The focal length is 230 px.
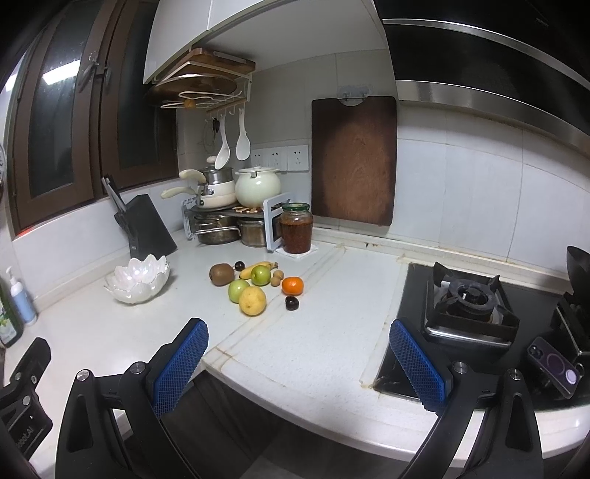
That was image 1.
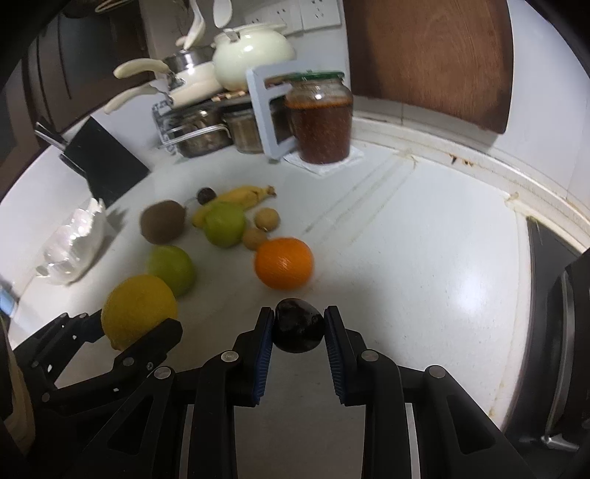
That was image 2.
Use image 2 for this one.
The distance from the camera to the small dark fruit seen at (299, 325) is one hundred seven millimetres.
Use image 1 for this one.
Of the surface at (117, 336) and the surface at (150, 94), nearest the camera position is the surface at (117, 336).
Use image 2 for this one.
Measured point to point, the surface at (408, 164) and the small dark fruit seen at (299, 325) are three hundred twenty-five millimetres apart.
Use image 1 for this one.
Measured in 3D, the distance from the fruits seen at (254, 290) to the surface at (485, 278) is five hundred forty-seven millimetres.
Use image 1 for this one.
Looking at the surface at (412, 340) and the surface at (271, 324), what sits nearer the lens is the surface at (412, 340).
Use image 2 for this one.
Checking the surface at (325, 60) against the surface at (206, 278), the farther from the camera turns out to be the surface at (325, 60).
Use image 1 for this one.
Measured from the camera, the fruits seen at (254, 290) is four hundred twenty-five millimetres away.
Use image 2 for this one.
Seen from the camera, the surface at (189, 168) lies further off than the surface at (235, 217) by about two hundred ten millimetres.
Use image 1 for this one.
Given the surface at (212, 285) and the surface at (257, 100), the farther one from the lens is the surface at (257, 100).
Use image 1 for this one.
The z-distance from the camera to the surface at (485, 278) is four hundred twenty-two millimetres.
